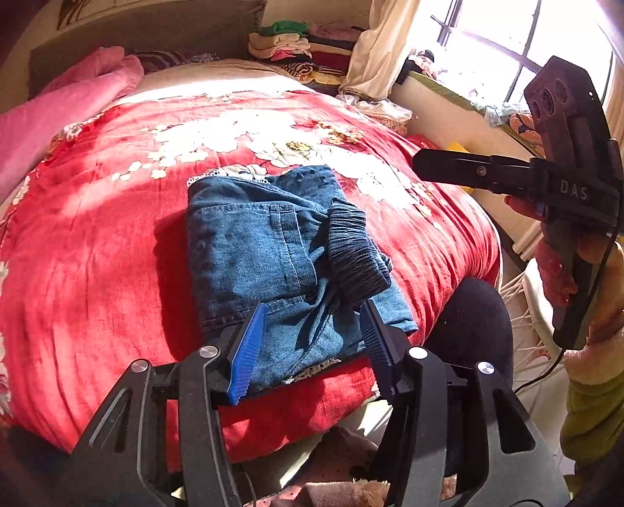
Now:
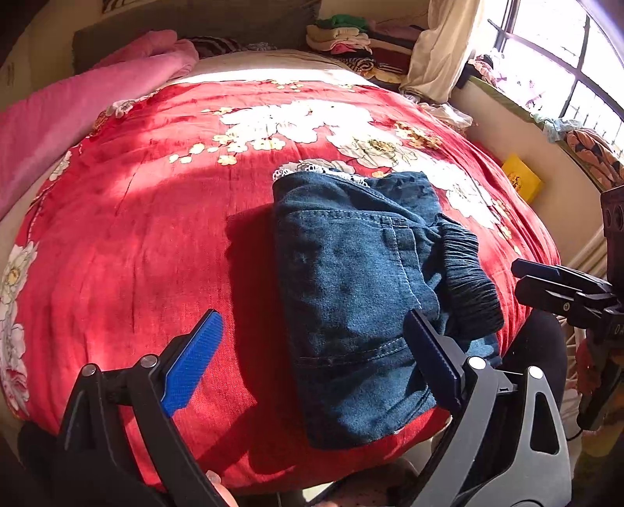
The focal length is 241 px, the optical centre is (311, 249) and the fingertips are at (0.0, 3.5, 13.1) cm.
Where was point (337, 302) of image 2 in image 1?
[225, 273]
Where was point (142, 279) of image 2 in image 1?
[92, 278]
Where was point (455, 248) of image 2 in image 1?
[340, 224]
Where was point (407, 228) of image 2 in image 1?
[292, 212]
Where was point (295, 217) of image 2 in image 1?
[199, 214]
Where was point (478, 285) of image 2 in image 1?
[354, 251]
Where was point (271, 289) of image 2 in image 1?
[189, 274]
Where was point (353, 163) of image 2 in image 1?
[266, 164]
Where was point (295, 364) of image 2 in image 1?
[202, 328]
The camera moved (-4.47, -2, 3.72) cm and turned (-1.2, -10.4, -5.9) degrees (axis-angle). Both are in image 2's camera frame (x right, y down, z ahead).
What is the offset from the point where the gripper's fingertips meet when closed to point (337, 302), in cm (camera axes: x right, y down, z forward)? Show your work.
Same point in image 1: (225, 273)
Lens distortion: small
Without the rotation = (225, 273) rotated by (1.2, 10.4, 5.9) degrees = (270, 261)
Parallax in x = 270 - 337 = -67 px
Pixels from centre = 270 - 311 = -41 px
Depth = (focal length × move right - pixels from centre × move ahead) / parallax = (241 × (-4.47) - (-41) × 3.72) / (-67) = (-1077.27 - (-152.52)) / (-67) = -924.75 / (-67) = 13.8 cm
Right of the camera = (x - centre x) × depth / focal length = (337 - 311) × 13.8 / 241 = 1.5 cm
Down from the camera = (y - centre y) × depth / focal length = (302 - 249) × 13.8 / 241 = 3.0 cm
From the fingertips = (right, down, depth) - fingertips = (1.5, 3.0, 13.8) - (0.0, 3.5, 13.1) = (1.5, -0.5, 0.7) cm
Is that point where the fingertips would close? maybe
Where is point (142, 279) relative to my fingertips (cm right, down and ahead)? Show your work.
Same point in image 1: (92, 278)
Lens distortion: too large to triangulate
Depth by eye ≈ 15.5 cm
Right of the camera ≈ -13.4 cm
Down from the camera ≈ 2.4 cm
From the fingertips = (right, down, depth) - fingertips = (-13.4, 2.4, 15.5) - (0.0, 3.5, 13.1) = (-13.4, -1.1, 2.4) cm
Is that point where the fingertips would close? no
